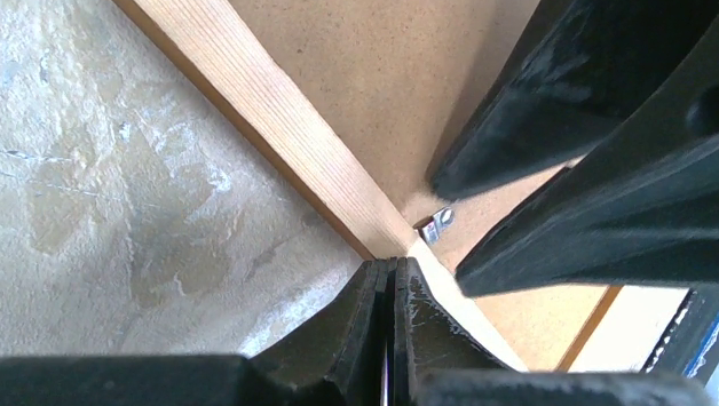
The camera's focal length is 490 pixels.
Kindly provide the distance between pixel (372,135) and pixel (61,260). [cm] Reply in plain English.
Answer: Pixel (61,260) lies at a distance from pixel (372,135) of about 8 cm.
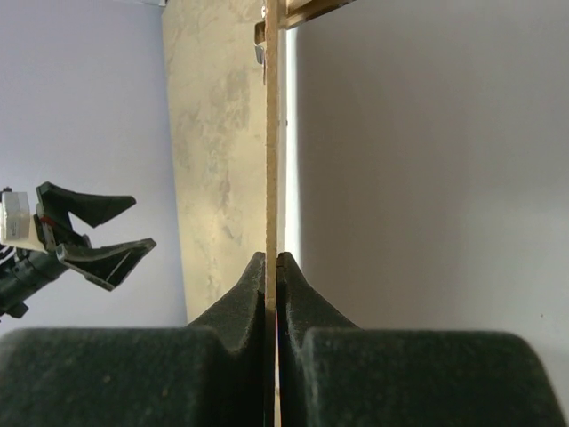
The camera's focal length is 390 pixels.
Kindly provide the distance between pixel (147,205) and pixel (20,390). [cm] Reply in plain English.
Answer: Pixel (20,390) lies at a distance from pixel (147,205) of about 87 cm.
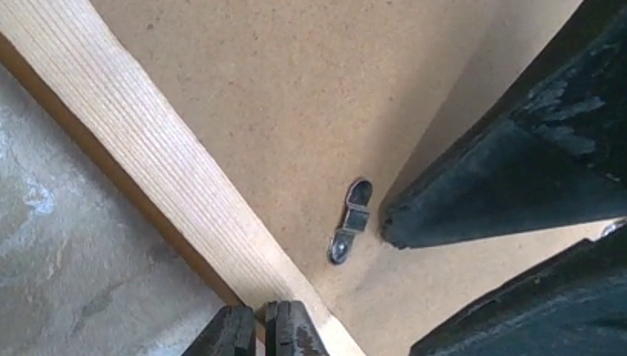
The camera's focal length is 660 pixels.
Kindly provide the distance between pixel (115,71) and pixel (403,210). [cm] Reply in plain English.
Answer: Pixel (403,210) lies at a distance from pixel (115,71) of about 8 cm.
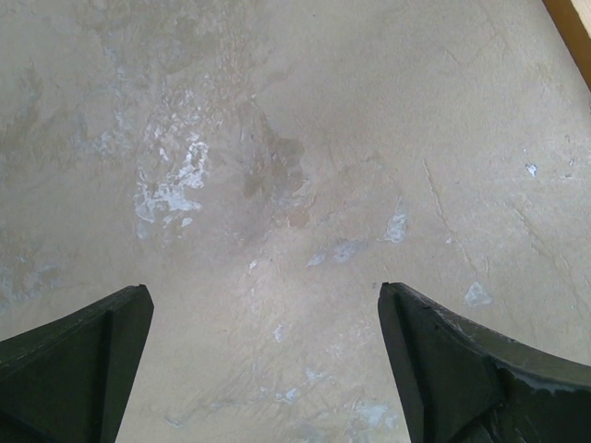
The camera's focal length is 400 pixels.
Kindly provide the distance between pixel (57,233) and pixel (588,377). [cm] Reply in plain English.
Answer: Pixel (588,377) lies at a distance from pixel (57,233) of about 30 cm.
